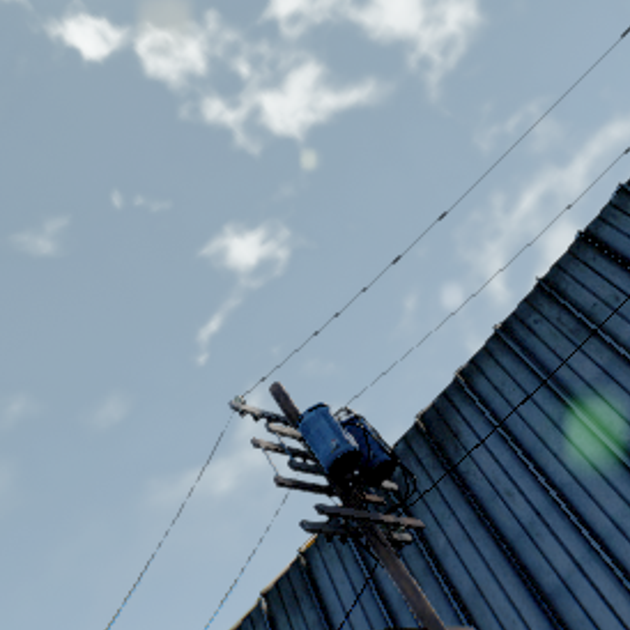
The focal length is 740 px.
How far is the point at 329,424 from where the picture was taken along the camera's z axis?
956 cm

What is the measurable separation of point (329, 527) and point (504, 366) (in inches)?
336

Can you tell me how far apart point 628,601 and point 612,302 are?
18.5 ft

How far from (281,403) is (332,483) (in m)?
1.48

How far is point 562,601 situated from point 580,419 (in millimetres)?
3272

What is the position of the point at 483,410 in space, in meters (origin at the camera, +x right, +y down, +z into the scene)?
(3.73, 2.01, 16.23)

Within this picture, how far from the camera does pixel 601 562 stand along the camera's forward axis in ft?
43.4

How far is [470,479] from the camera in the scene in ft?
52.3

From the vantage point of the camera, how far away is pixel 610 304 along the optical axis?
1507 cm

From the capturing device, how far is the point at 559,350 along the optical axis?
15543mm

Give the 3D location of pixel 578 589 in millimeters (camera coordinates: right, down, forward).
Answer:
(4665, 4740, 13345)

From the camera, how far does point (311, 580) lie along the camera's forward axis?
18006 mm

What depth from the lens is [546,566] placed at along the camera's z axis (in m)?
13.9

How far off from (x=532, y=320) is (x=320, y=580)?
25.2ft

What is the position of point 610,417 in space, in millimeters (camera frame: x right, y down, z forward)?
(5708, 1912, 14121)

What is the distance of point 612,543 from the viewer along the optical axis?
13.2 meters

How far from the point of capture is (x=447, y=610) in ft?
49.6
